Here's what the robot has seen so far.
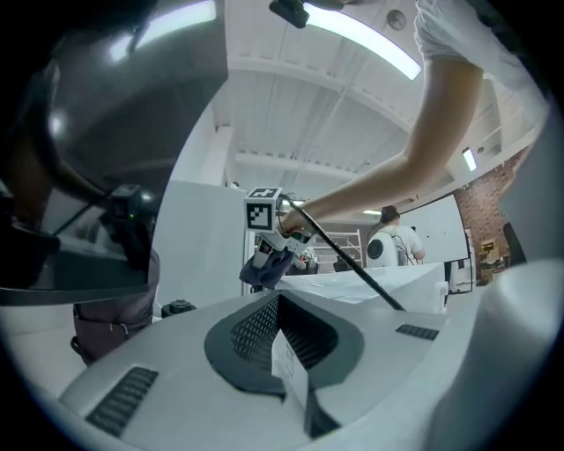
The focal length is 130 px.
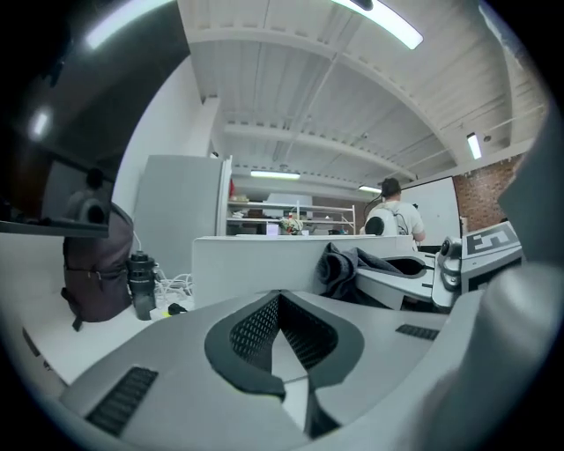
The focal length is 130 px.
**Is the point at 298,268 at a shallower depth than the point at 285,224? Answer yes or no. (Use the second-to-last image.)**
No

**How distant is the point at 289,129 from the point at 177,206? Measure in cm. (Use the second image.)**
About 236.1 cm apart.

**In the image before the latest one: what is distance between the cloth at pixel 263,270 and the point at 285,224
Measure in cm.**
~12.8 cm

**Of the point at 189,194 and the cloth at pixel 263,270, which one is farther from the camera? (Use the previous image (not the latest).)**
The point at 189,194 is the farther one.

